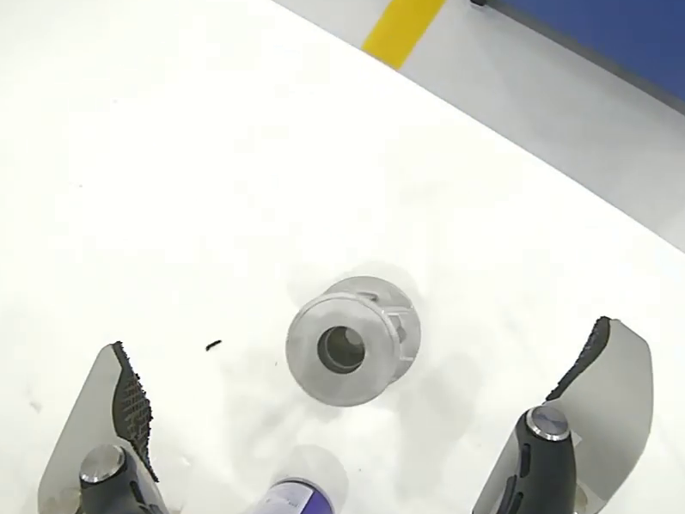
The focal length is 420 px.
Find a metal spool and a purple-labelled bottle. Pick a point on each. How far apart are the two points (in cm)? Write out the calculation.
Metal spool: at (350, 349), depth: about 16.5 cm
Purple-labelled bottle: at (299, 509), depth: about 20.6 cm
Offset across the image: about 8.8 cm
Depth offset = 20.6 - 16.5 = 4.1 cm
Straight-line distance = sqrt(offset across the image^2 + depth offset^2) = sqrt(8.8^2 + 4.1^2) = 9.7 cm
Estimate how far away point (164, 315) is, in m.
0.242
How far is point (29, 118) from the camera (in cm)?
24.8
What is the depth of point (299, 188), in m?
0.219
